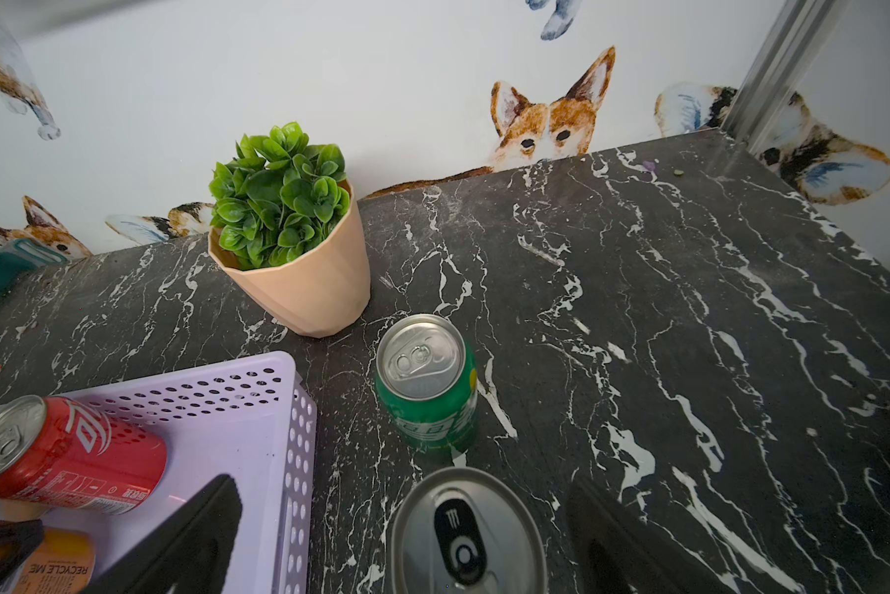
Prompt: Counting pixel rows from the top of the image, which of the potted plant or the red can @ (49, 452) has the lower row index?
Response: the potted plant

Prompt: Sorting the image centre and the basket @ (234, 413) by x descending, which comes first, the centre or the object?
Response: the centre

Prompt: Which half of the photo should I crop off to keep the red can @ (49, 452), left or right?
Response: right

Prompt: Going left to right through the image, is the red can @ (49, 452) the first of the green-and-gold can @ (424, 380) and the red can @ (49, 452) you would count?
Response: yes

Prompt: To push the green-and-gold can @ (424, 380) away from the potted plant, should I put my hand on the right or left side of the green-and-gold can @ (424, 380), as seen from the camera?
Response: left

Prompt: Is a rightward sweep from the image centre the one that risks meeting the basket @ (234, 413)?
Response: no

